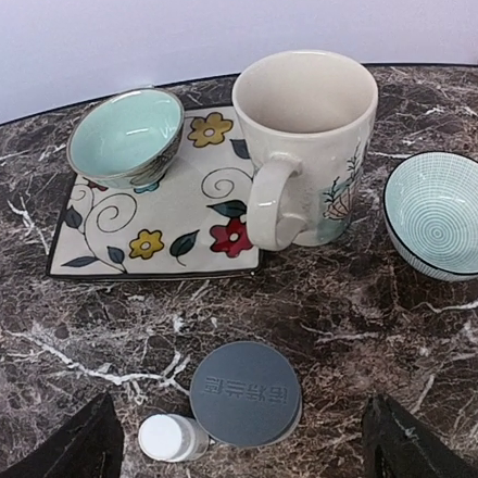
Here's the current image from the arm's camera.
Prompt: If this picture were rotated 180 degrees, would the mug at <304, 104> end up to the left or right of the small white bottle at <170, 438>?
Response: left

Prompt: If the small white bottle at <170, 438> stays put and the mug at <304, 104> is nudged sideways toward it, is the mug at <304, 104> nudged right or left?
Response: left

